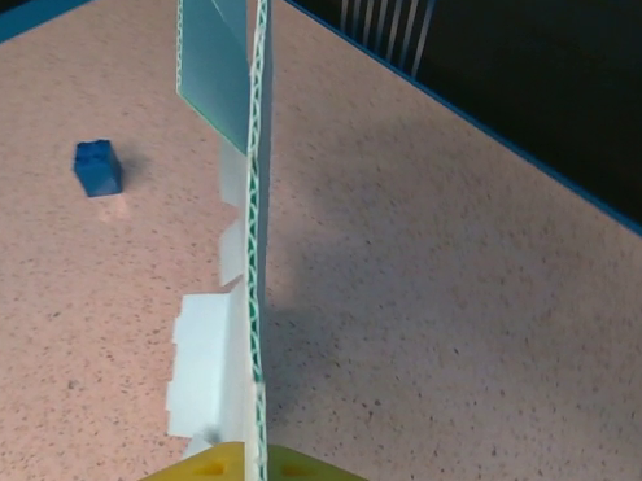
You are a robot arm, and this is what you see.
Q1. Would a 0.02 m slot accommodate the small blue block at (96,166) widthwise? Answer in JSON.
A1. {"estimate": false}

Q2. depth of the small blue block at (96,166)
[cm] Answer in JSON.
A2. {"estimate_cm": 44.0}

